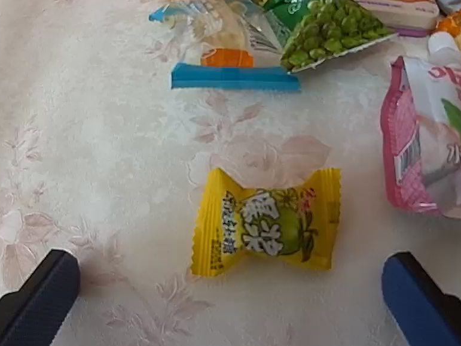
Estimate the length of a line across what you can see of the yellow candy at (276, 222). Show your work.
Real size: about 4.6 cm
Opposite edges: (196, 222), (338, 222)
Size in the image = 338 - 196 = 142 px
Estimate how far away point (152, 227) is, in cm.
12.2
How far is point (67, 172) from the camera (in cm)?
13.3
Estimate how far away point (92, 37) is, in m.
0.17
